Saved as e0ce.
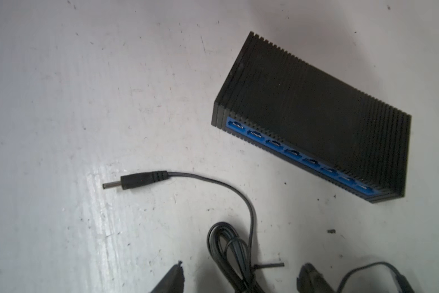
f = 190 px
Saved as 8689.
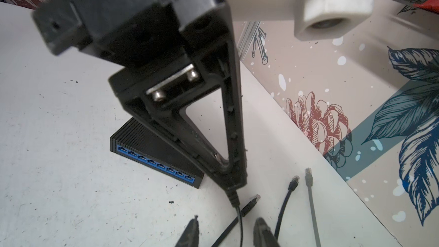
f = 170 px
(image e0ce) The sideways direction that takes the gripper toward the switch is right.
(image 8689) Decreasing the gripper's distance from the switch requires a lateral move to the left.
